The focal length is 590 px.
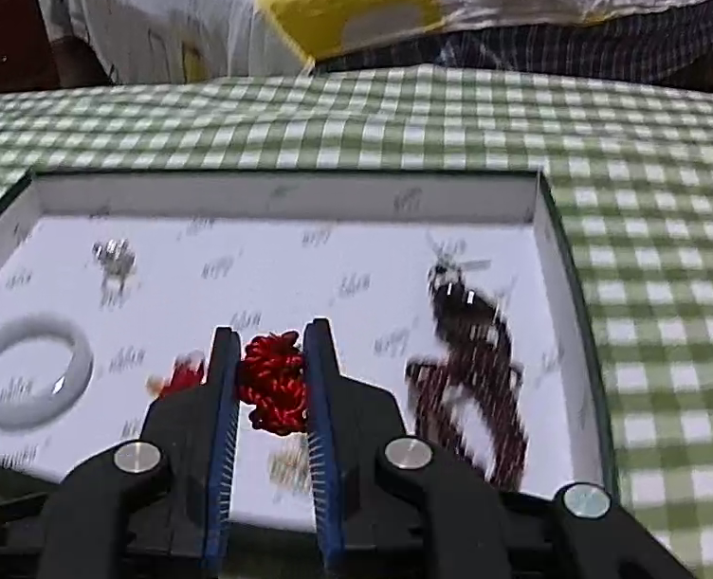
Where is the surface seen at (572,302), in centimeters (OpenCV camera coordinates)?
(9.6, 0.8, 24.6)

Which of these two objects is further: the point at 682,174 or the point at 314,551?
the point at 682,174

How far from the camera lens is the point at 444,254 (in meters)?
0.314

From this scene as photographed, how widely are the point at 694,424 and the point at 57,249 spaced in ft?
1.194

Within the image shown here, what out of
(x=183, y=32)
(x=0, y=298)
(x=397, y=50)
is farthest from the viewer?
(x=183, y=32)

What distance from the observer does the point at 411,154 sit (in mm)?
387

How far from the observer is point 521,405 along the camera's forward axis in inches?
9.39

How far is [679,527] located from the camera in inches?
7.45

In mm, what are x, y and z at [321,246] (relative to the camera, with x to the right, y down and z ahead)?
(-19, -24, 322)

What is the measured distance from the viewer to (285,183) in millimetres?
330

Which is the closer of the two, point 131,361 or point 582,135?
point 131,361

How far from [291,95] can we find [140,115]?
13.9 centimetres

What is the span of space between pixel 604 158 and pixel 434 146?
121 mm

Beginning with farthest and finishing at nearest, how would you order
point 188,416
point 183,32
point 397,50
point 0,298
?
point 183,32
point 397,50
point 0,298
point 188,416

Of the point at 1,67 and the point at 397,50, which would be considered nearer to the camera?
the point at 397,50

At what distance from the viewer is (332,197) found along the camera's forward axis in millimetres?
333

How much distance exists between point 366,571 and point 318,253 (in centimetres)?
25.7

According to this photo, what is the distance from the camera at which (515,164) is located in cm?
37.1

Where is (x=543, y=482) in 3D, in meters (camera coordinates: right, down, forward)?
(0.074, 0.077, 0.211)

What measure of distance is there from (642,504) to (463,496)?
0.172 m

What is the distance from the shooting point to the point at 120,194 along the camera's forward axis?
0.345 meters

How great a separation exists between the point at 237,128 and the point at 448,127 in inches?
6.29

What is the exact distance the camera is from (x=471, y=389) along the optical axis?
0.799 ft
